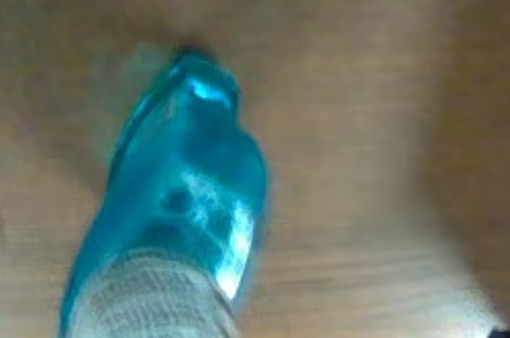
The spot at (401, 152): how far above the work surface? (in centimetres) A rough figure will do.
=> Its height is 0 cm.
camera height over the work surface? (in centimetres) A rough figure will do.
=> It's 27 cm up.
